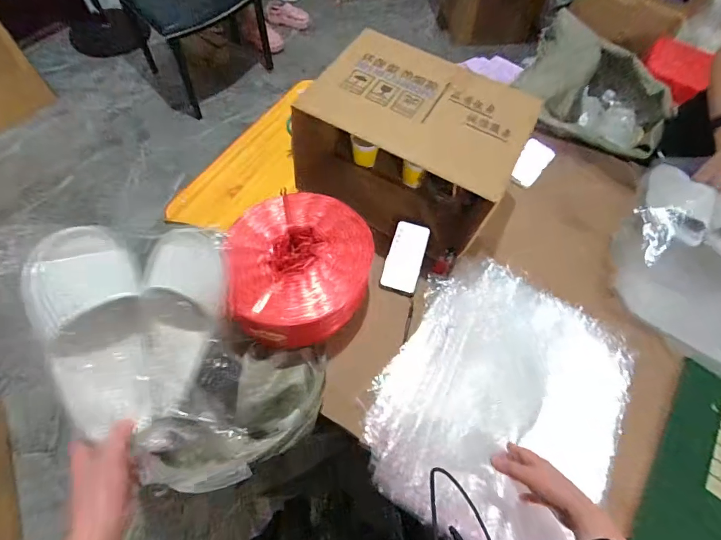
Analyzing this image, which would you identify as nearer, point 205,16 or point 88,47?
point 205,16

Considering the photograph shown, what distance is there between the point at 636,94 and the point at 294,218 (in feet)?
4.198

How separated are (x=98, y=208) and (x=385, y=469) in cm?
170.0

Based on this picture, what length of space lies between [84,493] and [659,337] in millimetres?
1032

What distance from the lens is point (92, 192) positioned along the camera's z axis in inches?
66.54

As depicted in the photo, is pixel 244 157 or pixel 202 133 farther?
pixel 202 133

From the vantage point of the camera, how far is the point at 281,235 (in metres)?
0.731

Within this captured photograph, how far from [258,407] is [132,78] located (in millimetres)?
2352

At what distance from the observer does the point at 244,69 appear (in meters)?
2.114

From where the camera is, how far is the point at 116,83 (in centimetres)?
216.8

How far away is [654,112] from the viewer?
1.251 meters

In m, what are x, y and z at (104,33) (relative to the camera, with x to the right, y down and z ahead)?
(-1.389, -1.287, 2.095)

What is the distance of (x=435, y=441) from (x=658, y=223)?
0.667 metres

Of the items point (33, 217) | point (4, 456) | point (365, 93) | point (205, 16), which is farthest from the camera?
point (205, 16)

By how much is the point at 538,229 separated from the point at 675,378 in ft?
1.394

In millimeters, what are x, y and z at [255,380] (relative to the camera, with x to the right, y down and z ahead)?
(-185, 195, 677)

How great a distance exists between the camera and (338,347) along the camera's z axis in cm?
76.6

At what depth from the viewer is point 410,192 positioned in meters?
0.936

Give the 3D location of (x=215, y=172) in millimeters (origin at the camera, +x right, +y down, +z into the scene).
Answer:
(-360, -242, 958)

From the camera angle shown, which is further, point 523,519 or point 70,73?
point 70,73

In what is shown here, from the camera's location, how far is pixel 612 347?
0.757 meters

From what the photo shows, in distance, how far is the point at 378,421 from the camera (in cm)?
65.3

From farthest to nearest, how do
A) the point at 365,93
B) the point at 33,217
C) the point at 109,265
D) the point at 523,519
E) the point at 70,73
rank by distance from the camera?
1. the point at 70,73
2. the point at 33,217
3. the point at 365,93
4. the point at 523,519
5. the point at 109,265
